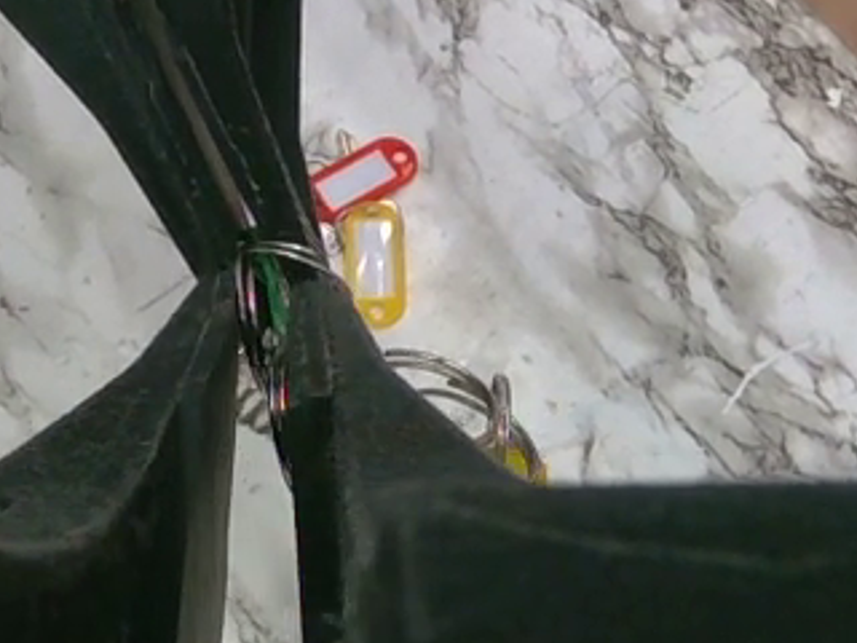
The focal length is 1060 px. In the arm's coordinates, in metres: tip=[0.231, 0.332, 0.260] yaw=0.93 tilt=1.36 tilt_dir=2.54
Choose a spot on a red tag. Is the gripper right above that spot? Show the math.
Red tag: at (360, 178)
Where the gripper would land: (396, 540)
Gap right in the picture: about -0.007 m
Gap up in the picture: about 0.135 m
Picture right, in the arm's axes = (cos(yaw), sin(yaw)) = (cos(0.93), sin(0.93)) = (0.598, 0.802)
Picture up, in the arm's axes = (-sin(yaw), cos(yaw)) = (-0.802, 0.598)
Move = gap right * picture right + gap up * picture up = -0.007 * (0.598, 0.802) + 0.135 * (-0.802, 0.598) = (-0.112, 0.075) m
Goal = tip + move = (0.231, 0.332) + (-0.112, 0.075) = (0.119, 0.407) m
Distance to move = sqrt((-0.112)^2 + 0.075^2) = 0.135 m
Lined up (within 0.02 m)? 0.135 >= 0.02, so no
